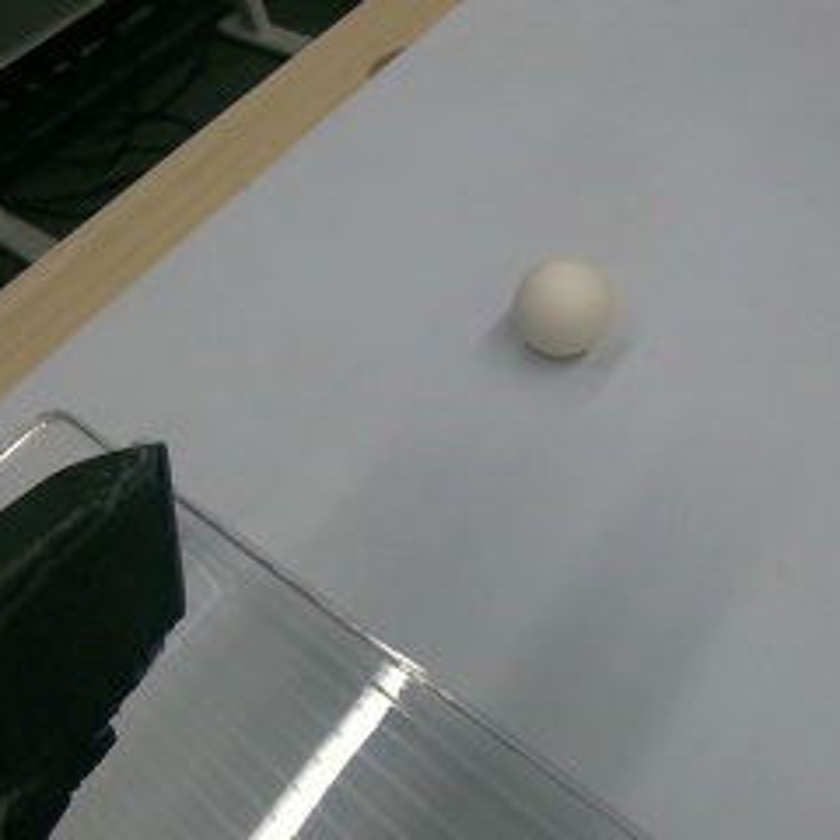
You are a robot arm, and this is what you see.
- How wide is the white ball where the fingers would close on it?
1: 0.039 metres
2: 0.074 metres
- 1
